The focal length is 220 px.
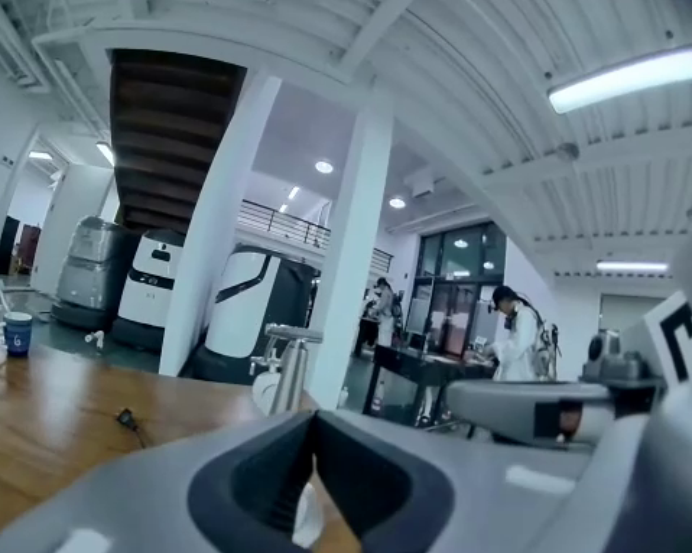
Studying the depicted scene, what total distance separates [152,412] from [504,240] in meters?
7.005

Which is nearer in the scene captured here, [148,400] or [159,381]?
[148,400]

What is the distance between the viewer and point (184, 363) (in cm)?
111.7

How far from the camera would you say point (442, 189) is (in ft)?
18.579

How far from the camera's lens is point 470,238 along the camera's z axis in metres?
6.259

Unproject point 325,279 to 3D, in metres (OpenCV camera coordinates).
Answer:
(-0.117, 0.016, 1.279)

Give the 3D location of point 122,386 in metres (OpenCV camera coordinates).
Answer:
(-0.453, 0.216, 0.267)

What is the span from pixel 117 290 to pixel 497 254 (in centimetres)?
739.9

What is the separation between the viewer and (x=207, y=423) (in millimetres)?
293

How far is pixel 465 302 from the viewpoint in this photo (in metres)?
5.831

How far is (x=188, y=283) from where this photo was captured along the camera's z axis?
0.969m

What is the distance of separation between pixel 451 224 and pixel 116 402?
7336mm

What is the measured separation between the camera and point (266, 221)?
611.9cm

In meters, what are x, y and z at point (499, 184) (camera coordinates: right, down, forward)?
(1.616, -0.989, 2.059)

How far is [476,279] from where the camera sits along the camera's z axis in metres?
5.784

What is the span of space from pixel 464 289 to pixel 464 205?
232.0cm

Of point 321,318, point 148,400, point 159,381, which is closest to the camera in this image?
point 148,400

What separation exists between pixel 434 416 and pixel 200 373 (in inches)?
69.01

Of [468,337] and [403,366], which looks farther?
[468,337]

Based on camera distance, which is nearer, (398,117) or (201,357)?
(201,357)

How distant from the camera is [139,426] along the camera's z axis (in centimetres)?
19.6

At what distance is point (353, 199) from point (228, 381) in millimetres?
1387

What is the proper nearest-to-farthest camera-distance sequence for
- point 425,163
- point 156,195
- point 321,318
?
1. point 321,318
2. point 156,195
3. point 425,163
